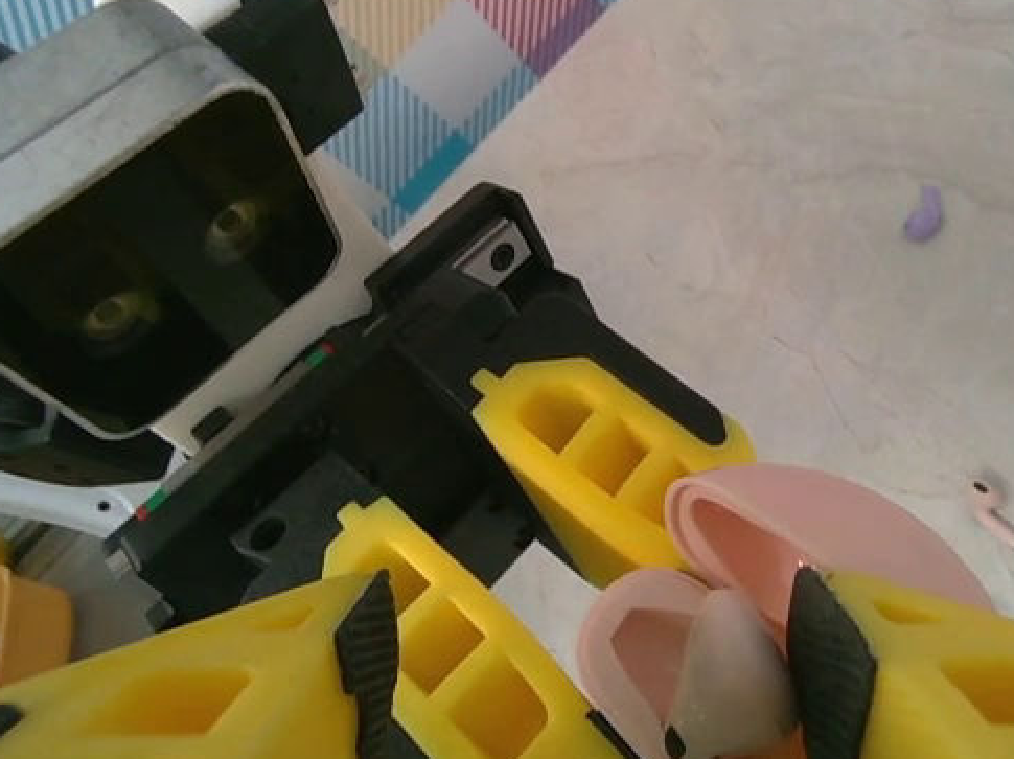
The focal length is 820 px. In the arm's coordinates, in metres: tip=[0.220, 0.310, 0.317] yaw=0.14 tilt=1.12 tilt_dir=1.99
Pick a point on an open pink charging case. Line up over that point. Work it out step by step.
Open pink charging case: pixel (632, 638)
Going straight down, the gripper lands at: (643, 635)
Gap right in the image ≈ -0.002 m
Gap up in the image ≈ 0.000 m
Image right, in the arm's axes = (cos(yaw), sin(yaw)) = (cos(0.14), sin(0.14)) = (0.990, 0.140)
Image up, in the arm's axes = (-sin(yaw), cos(yaw)) = (-0.140, 0.990)
Move = gap right × image right + gap up × image up = -0.002 × (0.990, 0.140) + 0.000 × (-0.140, 0.990) = (-0.002, 0.000) m
Target = tip + move = (0.220, 0.310) + (-0.002, 0.000) = (0.218, 0.310) m
Distance to move = √((-0.002)² + 0.000²) = 0.002 m
Lined up to begin with (within 0.02 m)? 0.002 < 0.02, so yes
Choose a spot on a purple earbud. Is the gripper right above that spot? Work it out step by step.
Purple earbud: pixel (927, 214)
Going straight down, the gripper lands at: (643, 635)
Gap right in the image ≈ 0.035 m
Gap up in the image ≈ 0.254 m
Image right, in the arm's axes = (cos(yaw), sin(yaw)) = (cos(0.14), sin(0.14)) = (0.990, 0.140)
Image up, in the arm's axes = (-sin(yaw), cos(yaw)) = (-0.140, 0.990)
Move = gap right × image right + gap up × image up = 0.035 × (0.990, 0.140) + 0.254 × (-0.140, 0.990) = (-0.001, 0.256) m
Target = tip + move = (0.220, 0.310) + (-0.001, 0.256) = (0.219, 0.566) m
Distance to move = √((-0.001)² + 0.256²) = 0.256 m
Lined up (within 0.02 m)? 0.256 ≥ 0.02, so no
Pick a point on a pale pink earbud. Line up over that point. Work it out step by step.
Pale pink earbud: pixel (728, 686)
Going straight down, the gripper lands at: (643, 635)
Gap right in the image ≈ 0.014 m
Gap up in the image ≈ -0.008 m
Image right, in the arm's axes = (cos(yaw), sin(yaw)) = (cos(0.14), sin(0.14)) = (0.990, 0.140)
Image up, in the arm's axes = (-sin(yaw), cos(yaw)) = (-0.140, 0.990)
Move = gap right × image right + gap up × image up = 0.014 × (0.990, 0.140) + (-0.008) × (-0.140, 0.990) = (0.015, -0.006) m
Target = tip + move = (0.220, 0.310) + (0.015, -0.006) = (0.235, 0.304) m
Distance to move = √(0.015² + (-0.006)²) = 0.016 m
Lined up to begin with (within 0.02 m)? 0.016 < 0.02, so yes
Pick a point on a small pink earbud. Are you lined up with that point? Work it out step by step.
Small pink earbud: pixel (992, 517)
Going straight down, the gripper lands at: (643, 635)
Gap right in the image ≈ 0.023 m
Gap up in the image ≈ 0.094 m
Image right, in the arm's axes = (cos(yaw), sin(yaw)) = (cos(0.14), sin(0.14)) = (0.990, 0.140)
Image up, in the arm's axes = (-sin(yaw), cos(yaw)) = (-0.140, 0.990)
Move = gap right × image right + gap up × image up = 0.023 × (0.990, 0.140) + 0.094 × (-0.140, 0.990) = (0.010, 0.096) m
Target = tip + move = (0.220, 0.310) + (0.010, 0.096) = (0.230, 0.406) m
Distance to move = √(0.010² + 0.096²) = 0.097 m
Lined up (within 0.02 m)? 0.097 ≥ 0.02, so no
